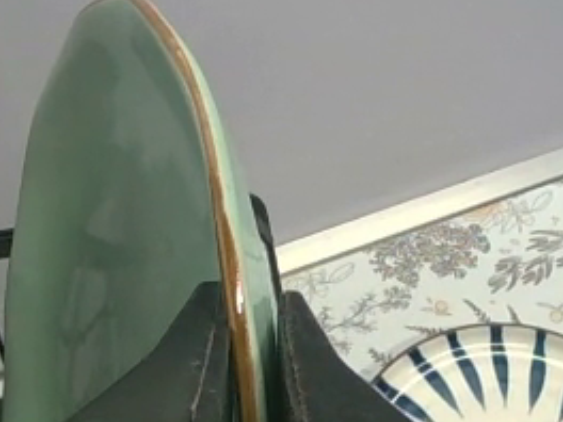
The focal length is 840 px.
How far is the point at 391,374 away from the point at 286,158?
a. 14.6 cm b. 8.7 cm
Answer: a. 14.6 cm
If I'm looking through this camera, how far away is the point at 308,327?
a. 19.7 cm b. 12.1 cm
Answer: b. 12.1 cm
which one is more distant the point at 135,201 or the point at 263,133
a. the point at 135,201 b. the point at 263,133
Answer: b. the point at 263,133
From this vantage point, how far off is the point at 561,35?
a. 27.5 cm b. 50.7 cm
Answer: b. 50.7 cm
In the actual world, the point at 561,35 is how far from the point at 263,133?
a. 19.2 cm b. 32.6 cm c. 11.3 cm
Answer: a. 19.2 cm
